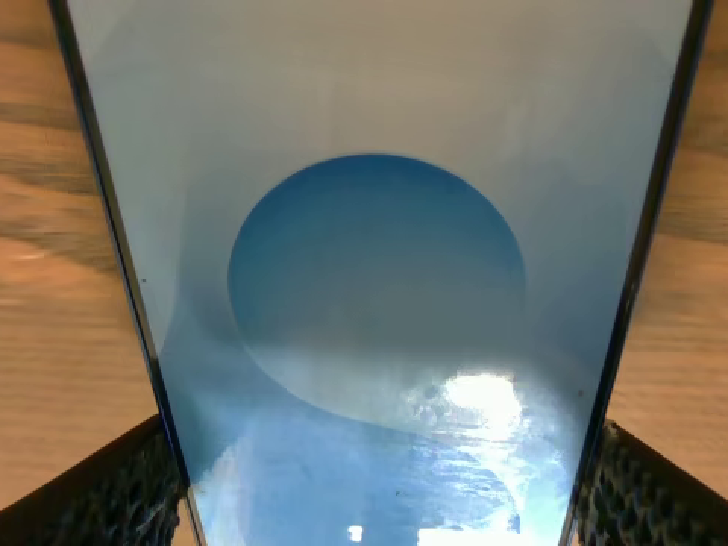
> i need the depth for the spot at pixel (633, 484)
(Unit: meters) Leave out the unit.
0.079
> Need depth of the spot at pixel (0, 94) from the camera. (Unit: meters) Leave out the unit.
0.084
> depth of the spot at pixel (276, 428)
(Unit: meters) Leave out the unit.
0.088
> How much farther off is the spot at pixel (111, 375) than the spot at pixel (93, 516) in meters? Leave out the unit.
0.035
